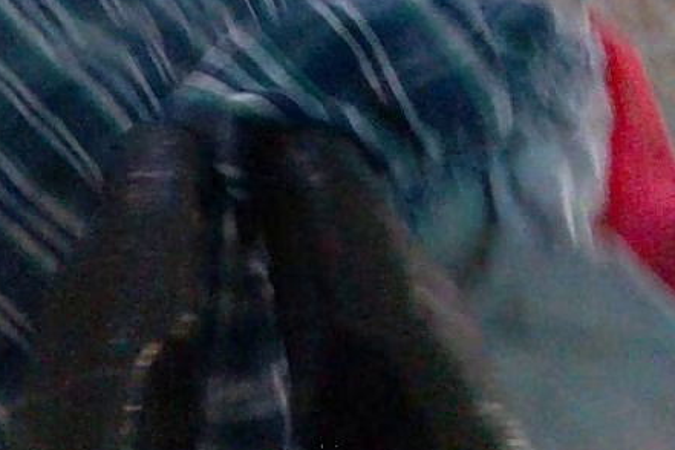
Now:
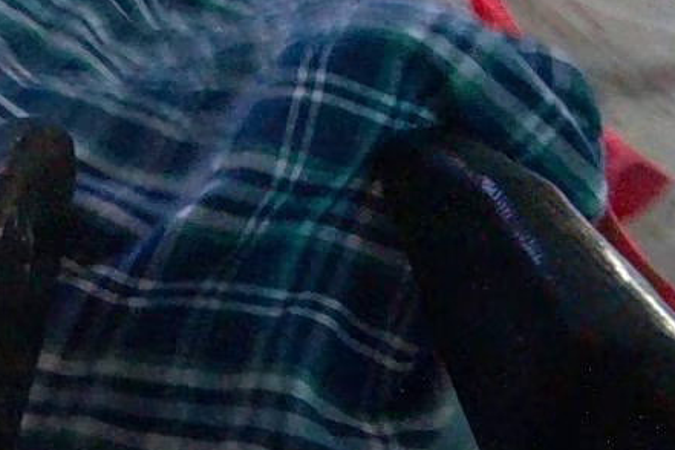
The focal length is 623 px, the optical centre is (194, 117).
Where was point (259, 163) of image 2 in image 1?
moved
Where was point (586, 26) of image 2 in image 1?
out of view
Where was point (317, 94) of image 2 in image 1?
moved
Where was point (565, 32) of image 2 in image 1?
out of view
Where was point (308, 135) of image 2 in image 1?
moved
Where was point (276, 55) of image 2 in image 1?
moved
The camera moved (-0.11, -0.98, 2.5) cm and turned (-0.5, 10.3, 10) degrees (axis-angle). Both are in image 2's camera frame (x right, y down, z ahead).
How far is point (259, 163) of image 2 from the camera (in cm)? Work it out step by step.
Same point in image 1: it moved, so can't triangulate
Estimated depth ≈ 9.7 cm
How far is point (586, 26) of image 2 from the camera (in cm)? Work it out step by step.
Same point in image 1: out of view, so can't triangulate
Estimated depth ≈ 90.3 cm
